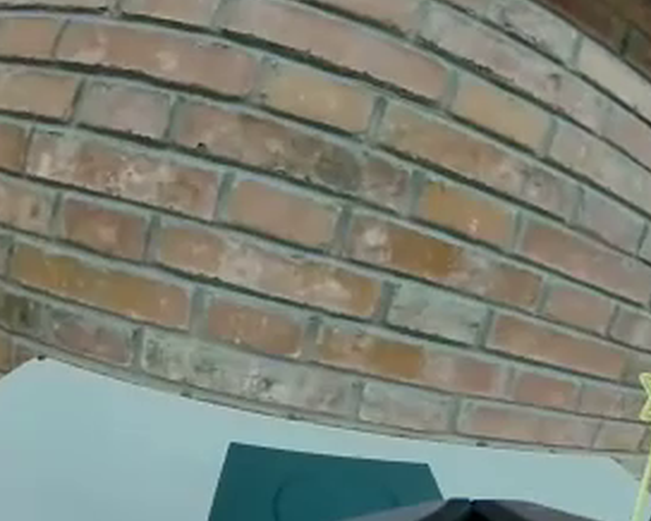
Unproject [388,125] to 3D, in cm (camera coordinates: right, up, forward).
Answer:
(5.6, 13.3, 35.2)

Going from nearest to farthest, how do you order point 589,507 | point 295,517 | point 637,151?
point 295,517
point 589,507
point 637,151

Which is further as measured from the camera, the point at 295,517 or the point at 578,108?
the point at 578,108

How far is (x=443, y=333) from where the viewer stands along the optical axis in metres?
0.372

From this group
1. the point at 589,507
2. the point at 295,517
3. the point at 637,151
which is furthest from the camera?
the point at 637,151

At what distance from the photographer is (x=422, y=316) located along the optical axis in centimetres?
37.1

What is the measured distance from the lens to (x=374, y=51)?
345mm

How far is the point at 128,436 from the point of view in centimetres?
31.1

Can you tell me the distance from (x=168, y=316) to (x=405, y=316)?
0.805 ft

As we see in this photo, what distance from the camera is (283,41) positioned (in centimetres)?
34.9

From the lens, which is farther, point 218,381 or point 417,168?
point 218,381

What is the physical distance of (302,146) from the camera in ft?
1.178

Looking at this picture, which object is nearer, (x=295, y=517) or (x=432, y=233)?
(x=295, y=517)

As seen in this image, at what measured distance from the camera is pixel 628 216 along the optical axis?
34.2cm

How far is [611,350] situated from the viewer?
14.27 inches

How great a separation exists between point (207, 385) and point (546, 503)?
39.7 centimetres

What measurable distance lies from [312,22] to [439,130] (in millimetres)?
163

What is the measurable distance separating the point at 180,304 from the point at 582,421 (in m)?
0.525

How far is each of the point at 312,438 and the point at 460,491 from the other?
168mm

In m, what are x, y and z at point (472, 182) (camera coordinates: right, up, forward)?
(0.145, 0.085, 0.352)

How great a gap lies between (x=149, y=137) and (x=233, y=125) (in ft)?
0.276

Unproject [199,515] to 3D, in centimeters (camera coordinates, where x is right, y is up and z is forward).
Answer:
(-10.9, -18.4, 24.4)

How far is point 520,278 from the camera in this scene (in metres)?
0.360
